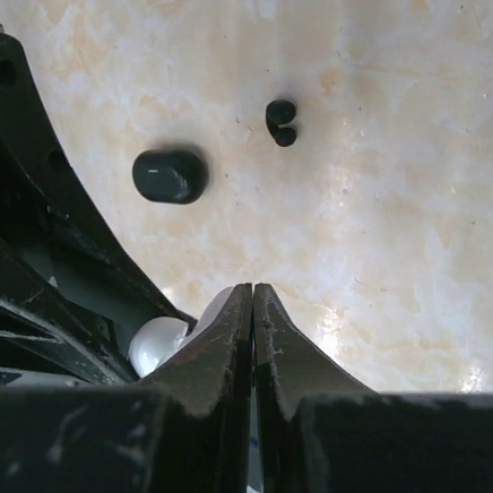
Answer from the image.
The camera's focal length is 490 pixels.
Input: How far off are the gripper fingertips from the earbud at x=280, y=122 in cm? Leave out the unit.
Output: 15.4
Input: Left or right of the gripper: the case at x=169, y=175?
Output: left
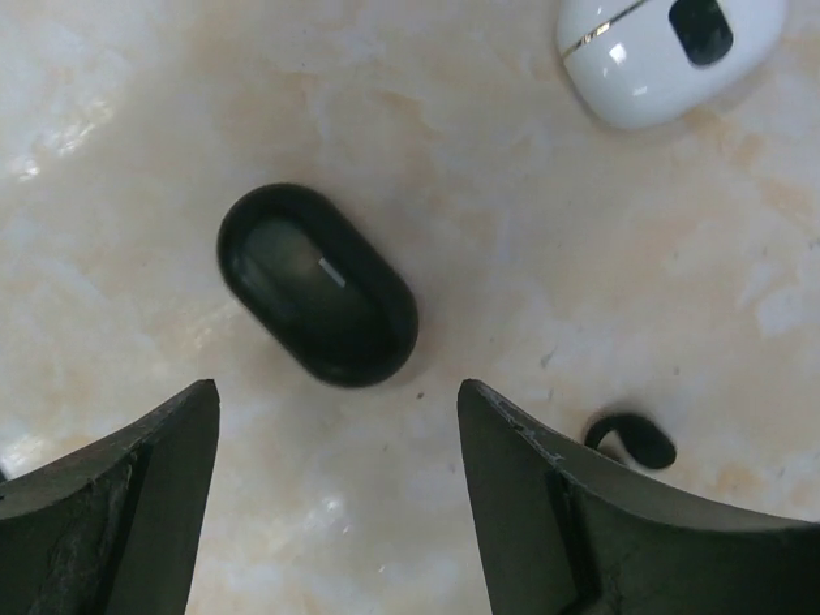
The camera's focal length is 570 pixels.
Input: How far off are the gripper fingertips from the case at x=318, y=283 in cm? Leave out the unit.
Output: 3.1
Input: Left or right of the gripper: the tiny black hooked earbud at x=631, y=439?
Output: right
